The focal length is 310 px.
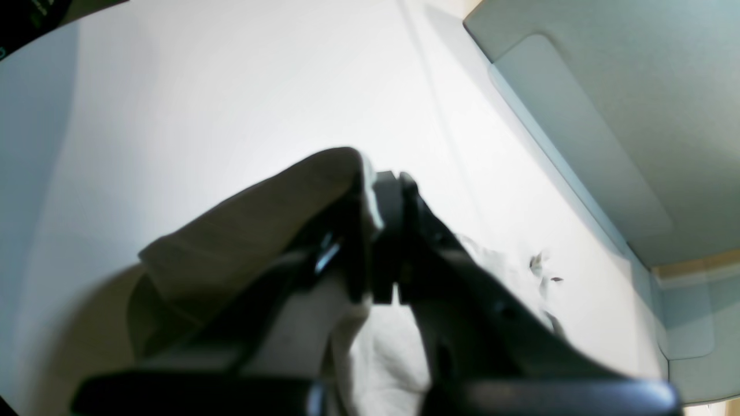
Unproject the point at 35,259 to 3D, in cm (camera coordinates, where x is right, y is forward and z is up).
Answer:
(-19.5, 17.6, -2.8)

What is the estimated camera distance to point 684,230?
26.99 inches

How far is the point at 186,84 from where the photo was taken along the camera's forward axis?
0.874ft

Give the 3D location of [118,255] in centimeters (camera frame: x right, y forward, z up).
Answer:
(-16.5, 19.9, -2.8)

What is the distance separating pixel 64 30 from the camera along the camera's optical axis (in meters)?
0.23

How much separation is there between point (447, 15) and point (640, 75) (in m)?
0.37

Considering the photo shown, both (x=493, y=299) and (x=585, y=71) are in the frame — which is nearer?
(x=493, y=299)

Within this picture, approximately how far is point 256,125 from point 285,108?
0.04 meters

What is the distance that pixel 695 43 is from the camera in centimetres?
49.7

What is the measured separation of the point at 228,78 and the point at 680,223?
90.8 cm

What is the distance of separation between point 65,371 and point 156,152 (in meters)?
0.15

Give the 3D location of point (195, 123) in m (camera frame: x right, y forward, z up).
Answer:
(-0.149, 0.257, 0.072)

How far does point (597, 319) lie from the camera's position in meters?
0.54

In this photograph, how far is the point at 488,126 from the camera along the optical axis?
559 millimetres

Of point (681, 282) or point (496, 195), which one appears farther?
point (681, 282)

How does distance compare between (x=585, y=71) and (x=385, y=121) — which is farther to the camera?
(x=585, y=71)

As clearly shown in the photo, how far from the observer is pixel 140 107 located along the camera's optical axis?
23.8cm

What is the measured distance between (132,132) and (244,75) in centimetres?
11.8

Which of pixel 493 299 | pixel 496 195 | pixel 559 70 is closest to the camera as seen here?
pixel 493 299

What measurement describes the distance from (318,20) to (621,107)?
585mm

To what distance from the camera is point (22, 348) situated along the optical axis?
0.526 feet

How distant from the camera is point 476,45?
2.161 feet

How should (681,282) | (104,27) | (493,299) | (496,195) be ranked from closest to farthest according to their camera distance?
(493,299) < (104,27) < (496,195) < (681,282)
